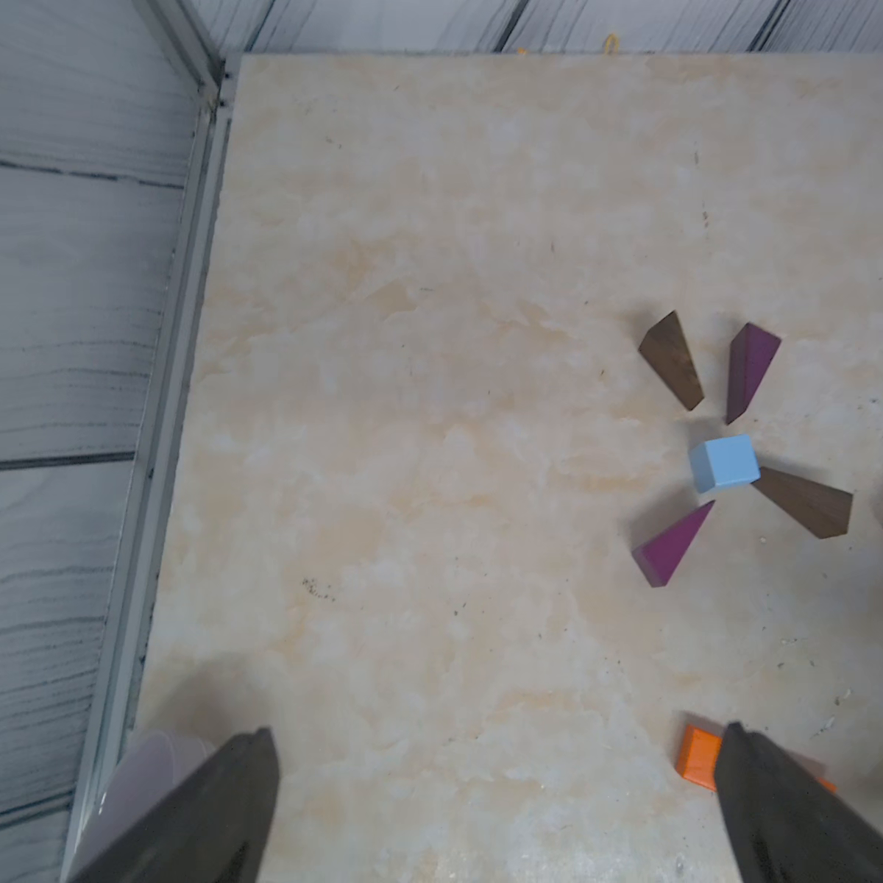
How far does the hand have to reach forward to get level with the light-blue cube at pixel [724, 458]? 23.2cm
How far does the hand have to reach forward to get level with the orange bar at pixel [699, 752]? 13.6cm
sideways move needed to align with the orange bar at pixel [699, 752]? right: 13.3cm
What is the lateral distance, with direction, from the gripper tips to the light-blue cube at pixel [724, 458]? right: 15.9cm
